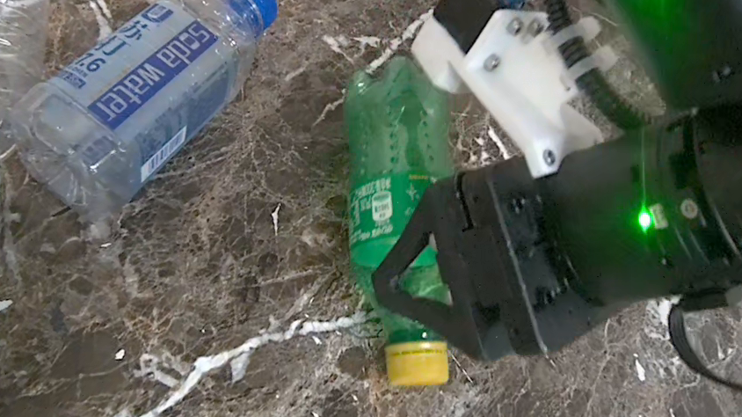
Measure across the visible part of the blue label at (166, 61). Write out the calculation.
Actual size ≈ 7.3 cm
Opposite edges: (99, 120), (206, 27)
Apparent size = √((206 - 99)² + (120 - 27)²) = 142 px
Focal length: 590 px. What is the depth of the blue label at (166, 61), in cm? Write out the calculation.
Depth = focal length · actual size / apparent size = 590 · 7.3 / 142 = 30.3 cm
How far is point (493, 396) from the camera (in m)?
0.322
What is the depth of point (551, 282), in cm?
21.3
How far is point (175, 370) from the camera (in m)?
0.278
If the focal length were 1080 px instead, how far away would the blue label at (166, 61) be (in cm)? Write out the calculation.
Depth = focal length · actual size / apparent size = 1080 · 7.3 / 142 = 55.5 cm
